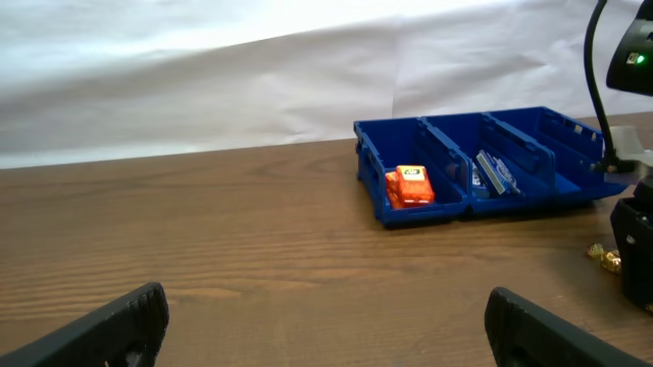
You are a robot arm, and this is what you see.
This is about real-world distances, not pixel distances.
measured distance the spot at (92, 69) to the spot at (263, 283):
46.6 cm
the spot at (92, 69) camera distance:
52.9 cm
Euclidean distance the spot at (587, 158) to the spot at (124, 265):
57.4 cm
the spot at (124, 265) distance from lens:
36.2 cm
depth difference (the spot at (67, 127) farther than the spot at (23, 336)):
28.2 cm
range to the spot at (81, 81):
53.6 cm
